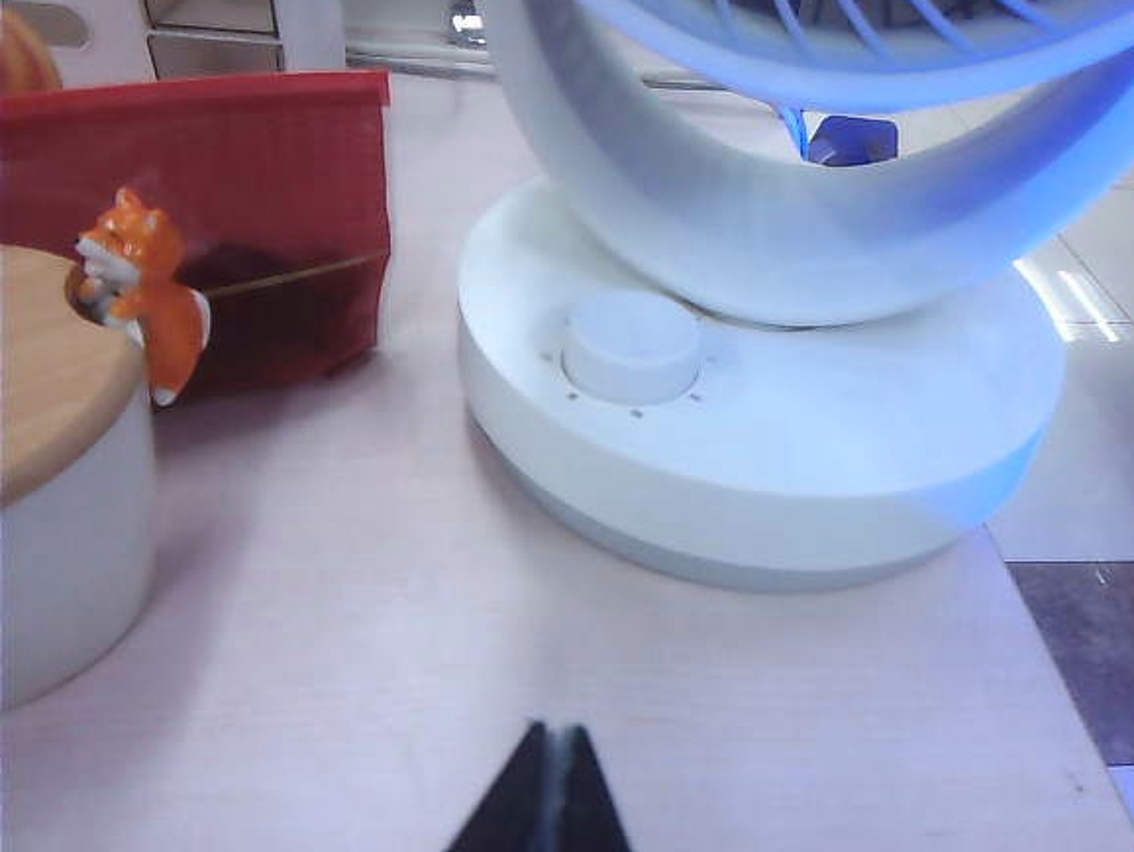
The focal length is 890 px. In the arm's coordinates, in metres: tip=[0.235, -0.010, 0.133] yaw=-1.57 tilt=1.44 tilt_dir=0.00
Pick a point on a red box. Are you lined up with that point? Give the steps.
Red box: at (238, 205)
Spot straight below the gripper: below the picture
Gap right in the picture ≈ -0.118 m
Gap up in the picture ≈ 0.201 m
Picture right, in the arm's axes = (cos(yaw), sin(yaw)) = (cos(-1.57), sin(-1.57)) = (0.001, -1.000)
Picture up, in the arm's axes = (-sin(yaw), cos(yaw)) = (1.000, 0.001)
Move = gap right * picture right + gap up * picture up = -0.118 * (0.001, -1.000) + 0.201 * (1.000, 0.001) = (0.201, 0.118) m
New position = tip + move = (0.235, -0.010) + (0.201, 0.118) = (0.436, 0.108) m
Distance to move = sqrt(0.201^2 + 0.118^2) = 0.233 m
Lined up (within 0.02 m)? 0.233 >= 0.02, so no
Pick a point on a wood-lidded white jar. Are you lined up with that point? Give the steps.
Wood-lidded white jar: at (69, 470)
Spot straight below the gripper: below the picture
Gap right in the picture ≈ -0.107 m
Gap up in the picture ≈ 0.081 m
Picture right, in the arm's axes = (cos(yaw), sin(yaw)) = (cos(-1.57), sin(-1.57)) = (0.001, -1.000)
Picture up, in the arm's axes = (-sin(yaw), cos(yaw)) = (1.000, 0.001)
Move = gap right * picture right + gap up * picture up = -0.107 * (0.001, -1.000) + 0.081 * (1.000, 0.001) = (0.081, 0.107) m
New position = tip + move = (0.235, -0.010) + (0.081, 0.107) = (0.316, 0.097) m
Distance to move = sqrt(0.081^2 + 0.107^2) = 0.134 m
Lined up (within 0.02 m)? 0.134 >= 0.02, so no
